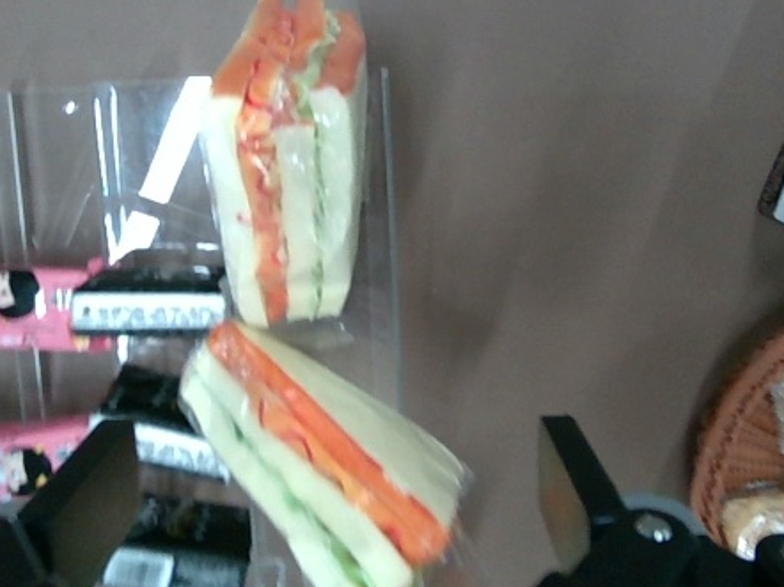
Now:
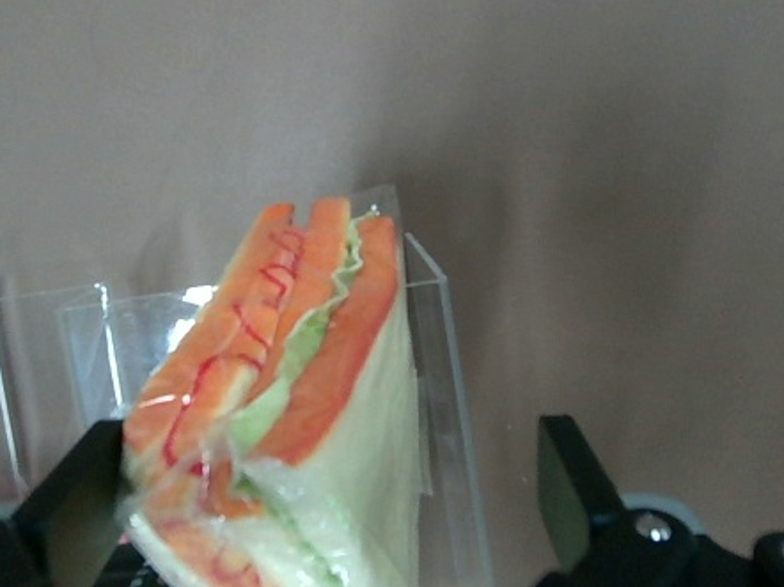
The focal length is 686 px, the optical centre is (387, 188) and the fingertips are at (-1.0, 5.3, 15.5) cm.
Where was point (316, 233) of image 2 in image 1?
[303, 12]
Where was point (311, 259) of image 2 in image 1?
[303, 25]
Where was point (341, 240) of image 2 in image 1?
[322, 18]
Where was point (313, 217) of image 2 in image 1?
[297, 5]
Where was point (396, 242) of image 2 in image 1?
[359, 28]
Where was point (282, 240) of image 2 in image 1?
[281, 14]
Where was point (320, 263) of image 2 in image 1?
[311, 27]
